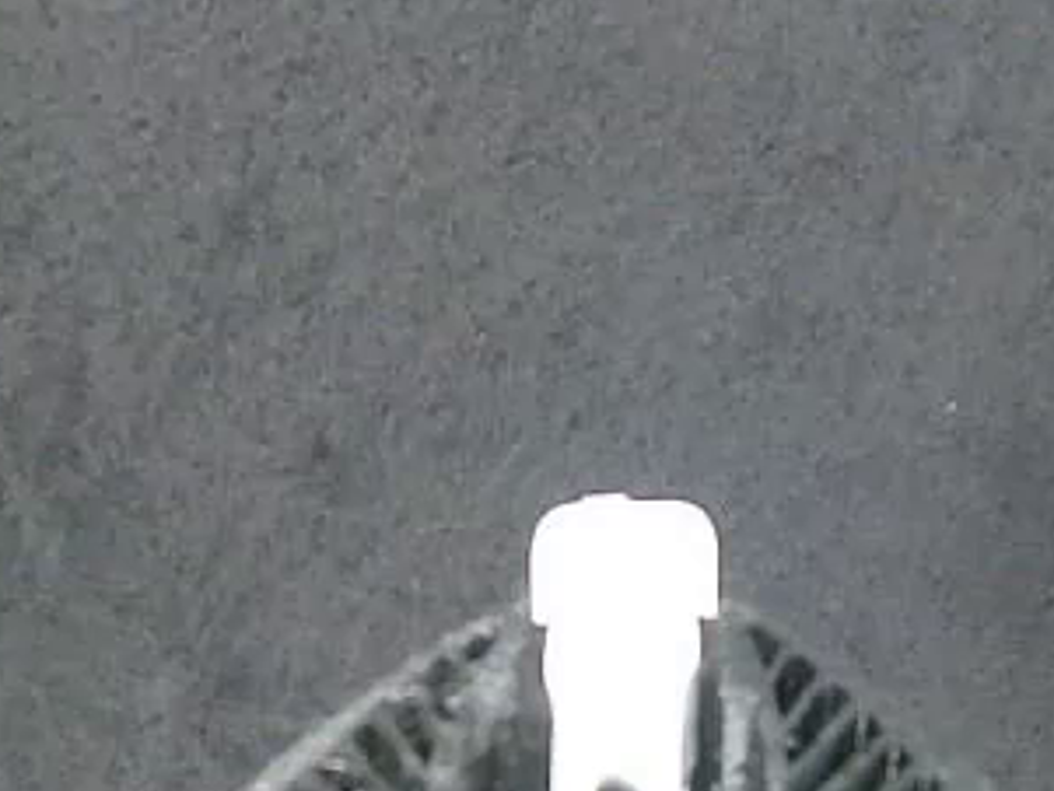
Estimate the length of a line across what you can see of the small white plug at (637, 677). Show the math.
Physical size ≈ 1.2 cm
Edges: (544, 677), (698, 677)
Size in the image = 698 − 544 = 154 px
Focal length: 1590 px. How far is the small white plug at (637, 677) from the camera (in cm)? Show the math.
Distance from the camera = focal length × physical size ÷ size in the image = 1590 × 1.2 ÷ 154 = 12.4 cm
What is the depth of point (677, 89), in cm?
21.6
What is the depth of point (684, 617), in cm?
12.6
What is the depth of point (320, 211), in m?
0.21
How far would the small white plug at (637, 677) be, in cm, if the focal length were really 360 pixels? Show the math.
Distance from the camera = focal length × physical size ÷ size in the image = 360 × 1.2 ÷ 154 = 2.8 cm
